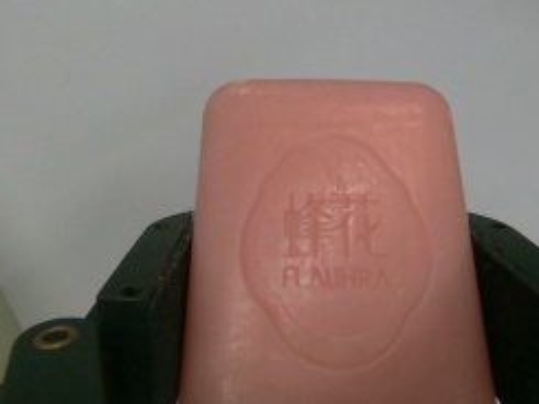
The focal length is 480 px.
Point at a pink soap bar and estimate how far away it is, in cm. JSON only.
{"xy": [339, 385], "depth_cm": 7.4}
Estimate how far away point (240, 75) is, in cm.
22.5
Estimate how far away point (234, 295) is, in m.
0.079
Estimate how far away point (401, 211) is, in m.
0.083
